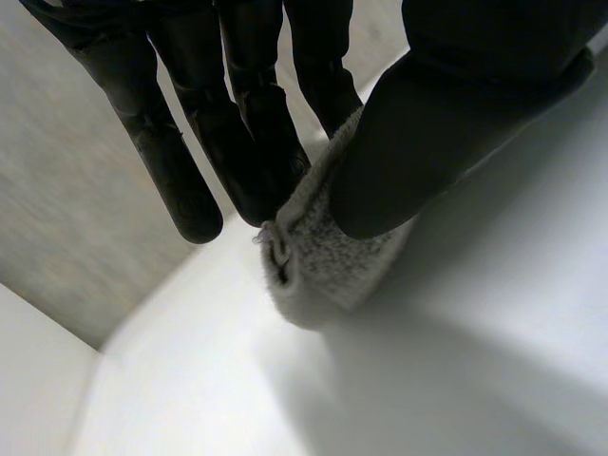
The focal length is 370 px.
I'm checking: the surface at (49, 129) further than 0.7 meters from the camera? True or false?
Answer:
False.
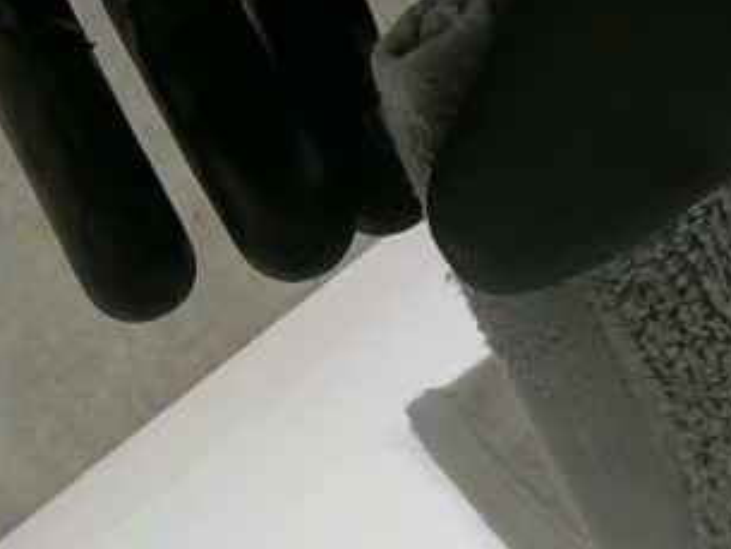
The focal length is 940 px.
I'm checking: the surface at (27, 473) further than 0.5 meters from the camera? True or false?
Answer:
True.
